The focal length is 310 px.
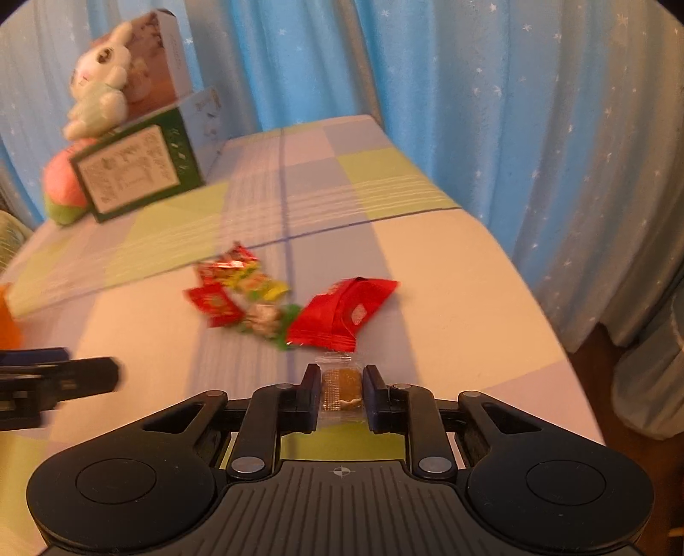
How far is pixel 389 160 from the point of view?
0.379 meters

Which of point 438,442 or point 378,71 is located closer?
point 438,442

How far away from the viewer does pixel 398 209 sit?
11.65 inches

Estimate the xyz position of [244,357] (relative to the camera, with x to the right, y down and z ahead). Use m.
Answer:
(-0.064, 0.041, 0.203)

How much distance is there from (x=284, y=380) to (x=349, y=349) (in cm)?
4.4

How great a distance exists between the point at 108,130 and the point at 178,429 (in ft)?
1.611

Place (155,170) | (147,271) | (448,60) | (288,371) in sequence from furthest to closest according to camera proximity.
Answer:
(448,60) → (155,170) → (147,271) → (288,371)

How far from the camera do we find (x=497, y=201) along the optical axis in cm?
70.8

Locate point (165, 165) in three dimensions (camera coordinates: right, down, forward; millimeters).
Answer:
(-244, -180, 368)

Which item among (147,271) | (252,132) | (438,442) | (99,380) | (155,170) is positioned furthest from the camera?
(252,132)

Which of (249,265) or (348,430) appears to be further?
(249,265)

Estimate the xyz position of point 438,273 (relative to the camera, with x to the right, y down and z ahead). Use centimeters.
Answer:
(7.2, -1.7, 23.1)

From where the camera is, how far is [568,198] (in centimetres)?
66.8

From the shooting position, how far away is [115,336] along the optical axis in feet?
0.752

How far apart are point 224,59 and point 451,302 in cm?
61.8

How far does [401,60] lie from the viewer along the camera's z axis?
512 mm

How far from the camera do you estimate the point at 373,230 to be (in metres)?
0.277

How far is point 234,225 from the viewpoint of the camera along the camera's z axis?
1.033 ft

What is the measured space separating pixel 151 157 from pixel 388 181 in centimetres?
32.2

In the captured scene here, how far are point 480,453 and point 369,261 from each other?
19.7cm

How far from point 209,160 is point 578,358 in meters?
1.254

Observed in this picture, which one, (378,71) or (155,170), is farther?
(378,71)

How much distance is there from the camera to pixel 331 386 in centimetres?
12.5
